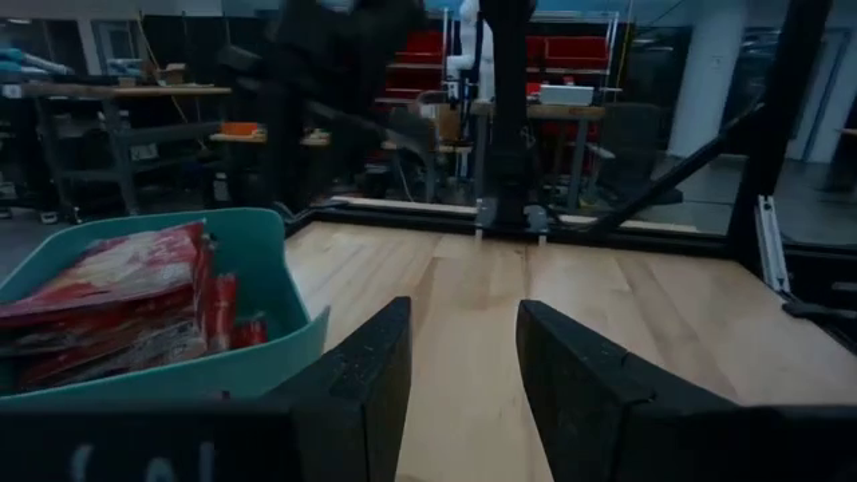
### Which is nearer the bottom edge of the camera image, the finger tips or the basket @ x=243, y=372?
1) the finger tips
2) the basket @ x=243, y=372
2)

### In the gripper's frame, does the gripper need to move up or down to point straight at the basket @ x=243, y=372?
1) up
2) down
2)

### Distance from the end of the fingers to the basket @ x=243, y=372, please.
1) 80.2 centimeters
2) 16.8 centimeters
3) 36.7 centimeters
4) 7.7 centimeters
2)

